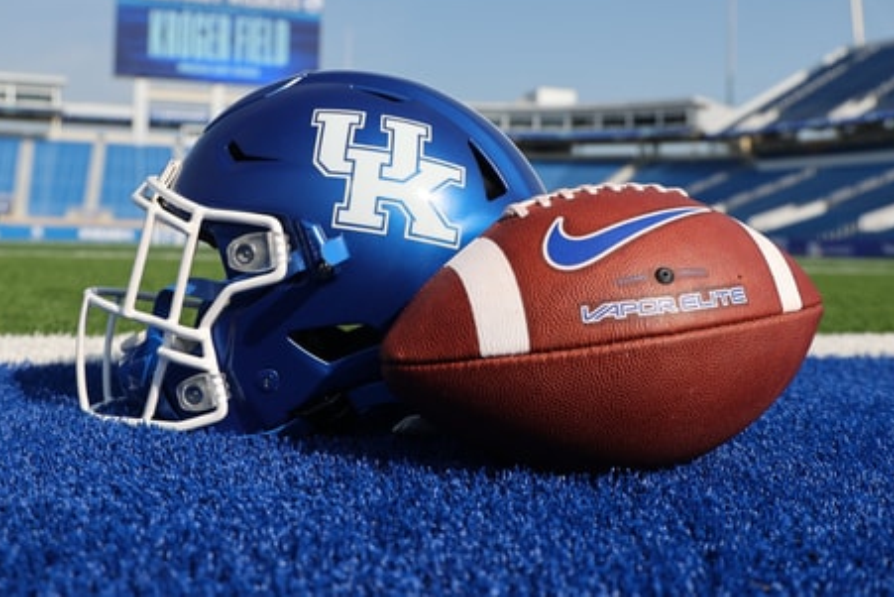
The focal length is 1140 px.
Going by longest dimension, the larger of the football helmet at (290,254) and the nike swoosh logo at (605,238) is the football helmet.
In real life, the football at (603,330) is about 27.0 cm long.
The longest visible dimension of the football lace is 11.6 cm.
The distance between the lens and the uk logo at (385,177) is 77.9 cm.
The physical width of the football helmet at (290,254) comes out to 22.7 cm.
